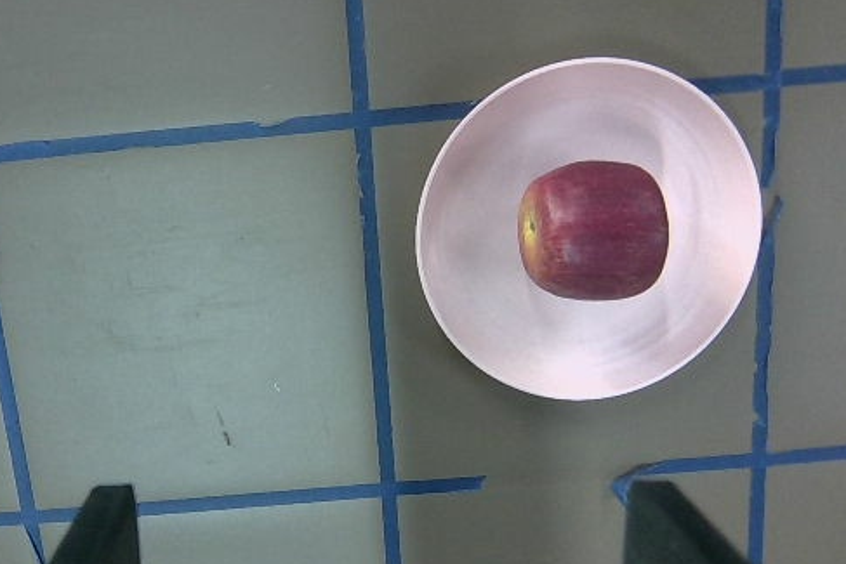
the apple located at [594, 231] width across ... 7.6 cm.
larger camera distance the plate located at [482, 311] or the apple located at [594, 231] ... The plate.
